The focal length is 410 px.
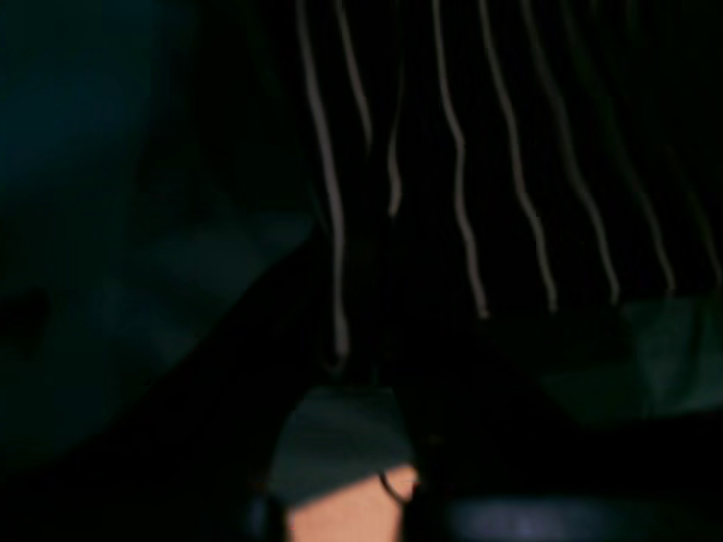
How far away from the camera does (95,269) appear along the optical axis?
0.13 metres

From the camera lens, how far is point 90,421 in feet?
0.43

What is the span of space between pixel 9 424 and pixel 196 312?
6.3 cm

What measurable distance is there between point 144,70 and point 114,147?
0.091 ft

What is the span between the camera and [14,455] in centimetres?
12.1

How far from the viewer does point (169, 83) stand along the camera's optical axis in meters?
0.14

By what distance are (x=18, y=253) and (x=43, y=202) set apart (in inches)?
0.67

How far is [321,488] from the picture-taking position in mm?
169

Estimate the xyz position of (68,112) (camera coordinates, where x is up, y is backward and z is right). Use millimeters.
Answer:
(49, -124, -91)

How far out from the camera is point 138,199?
0.13 m

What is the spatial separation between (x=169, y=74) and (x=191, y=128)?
1.8 centimetres

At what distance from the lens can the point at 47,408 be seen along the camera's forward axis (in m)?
0.12

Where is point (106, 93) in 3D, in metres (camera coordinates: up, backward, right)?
(0.056, -0.128, -0.081)

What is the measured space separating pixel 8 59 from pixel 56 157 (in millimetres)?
30

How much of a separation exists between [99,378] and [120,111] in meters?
0.09

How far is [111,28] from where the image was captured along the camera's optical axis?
0.419 ft

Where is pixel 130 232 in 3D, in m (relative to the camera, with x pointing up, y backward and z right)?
(0.012, -0.132, -0.076)

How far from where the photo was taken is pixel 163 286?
137 millimetres
